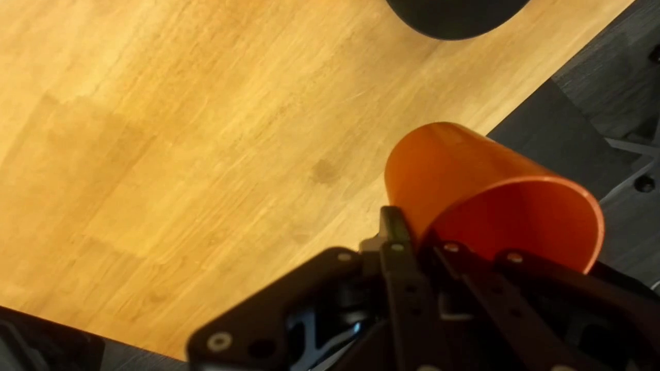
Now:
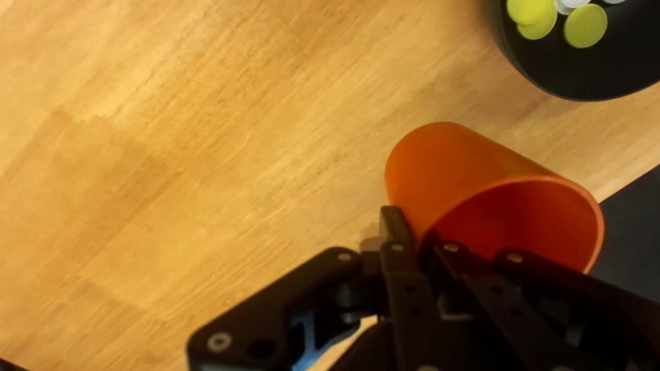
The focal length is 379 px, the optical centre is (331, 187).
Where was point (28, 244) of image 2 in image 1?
[37, 212]
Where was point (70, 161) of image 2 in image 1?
[62, 136]
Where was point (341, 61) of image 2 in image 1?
[272, 28]
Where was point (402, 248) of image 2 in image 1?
on the gripper
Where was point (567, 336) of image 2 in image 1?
on the gripper
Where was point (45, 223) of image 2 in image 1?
[49, 192]
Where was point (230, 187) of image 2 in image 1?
[198, 144]
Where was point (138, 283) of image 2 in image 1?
[135, 234]
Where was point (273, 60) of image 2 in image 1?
[216, 34]
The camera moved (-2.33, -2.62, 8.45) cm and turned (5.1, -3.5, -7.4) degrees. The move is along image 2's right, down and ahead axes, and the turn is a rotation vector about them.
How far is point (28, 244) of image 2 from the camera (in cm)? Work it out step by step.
Same point in image 1: (37, 212)
Lens distortion: small
With the camera's turn undone = (37, 212) rotated by (-5.1, 3.5, 7.4) degrees = (68, 209)
Shift in x = 68 - 28 = 40 px
Pixels from centre = 68 - 331 = -263 px
Depth = (focal length × move right - pixels from centre × move ahead) / shift = (379 × (-2.33) - (-263) × 8.45) / 40 = (-883.07 - (-2222.35)) / 40 = 1339.28 / 40 = 33.5 cm
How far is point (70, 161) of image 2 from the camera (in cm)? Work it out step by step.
Same point in image 1: (62, 136)
Lens distortion: small
With the camera's turn undone = (62, 136) rotated by (-5.1, 3.5, 7.4) degrees = (104, 140)
Shift in x = 104 - 70 = 34 px
Pixels from centre = 104 - 331 = -227 px
Depth = (focal length × move right - pixels from centre × move ahead) / shift = (379 × (-2.33) - (-227) × 8.45) / 34 = (-883.07 - (-1918.15)) / 34 = 1035.08 / 34 = 30.4 cm
